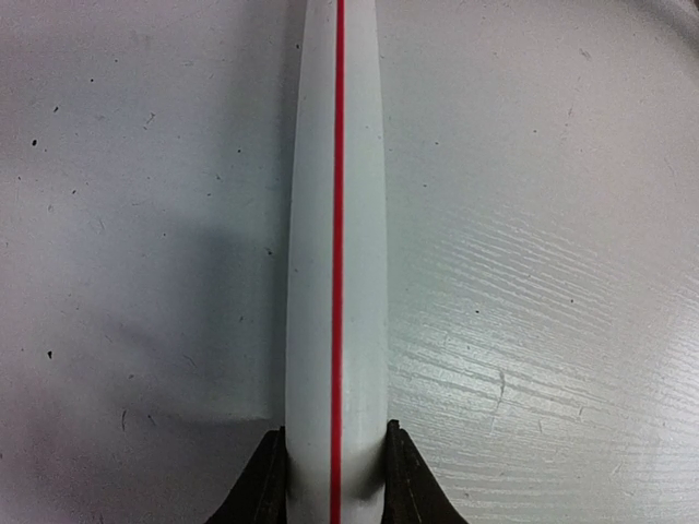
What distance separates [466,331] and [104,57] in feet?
0.61

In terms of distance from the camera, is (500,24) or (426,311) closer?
(426,311)

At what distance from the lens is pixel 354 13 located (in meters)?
0.12

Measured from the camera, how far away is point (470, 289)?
10.7 cm

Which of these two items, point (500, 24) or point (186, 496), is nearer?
point (186, 496)

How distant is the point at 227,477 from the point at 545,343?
106 millimetres

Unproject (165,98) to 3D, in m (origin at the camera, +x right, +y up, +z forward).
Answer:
(-0.066, 0.059, 0.123)

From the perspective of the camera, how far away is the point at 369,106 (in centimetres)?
11.1

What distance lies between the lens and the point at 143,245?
110 millimetres

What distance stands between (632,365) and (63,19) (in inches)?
12.32

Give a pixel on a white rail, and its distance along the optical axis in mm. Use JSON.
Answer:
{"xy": [333, 274], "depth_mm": 94}

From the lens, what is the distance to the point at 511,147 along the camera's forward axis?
0.387 ft

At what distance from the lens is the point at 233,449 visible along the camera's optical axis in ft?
0.32

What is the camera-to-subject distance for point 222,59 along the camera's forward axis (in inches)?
4.98

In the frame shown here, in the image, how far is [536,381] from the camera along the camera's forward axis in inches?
3.94

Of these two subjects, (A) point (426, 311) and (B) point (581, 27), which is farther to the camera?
(B) point (581, 27)

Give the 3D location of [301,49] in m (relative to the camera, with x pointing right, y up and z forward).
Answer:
(-0.014, 0.075, 0.121)

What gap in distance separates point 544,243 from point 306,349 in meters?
0.08
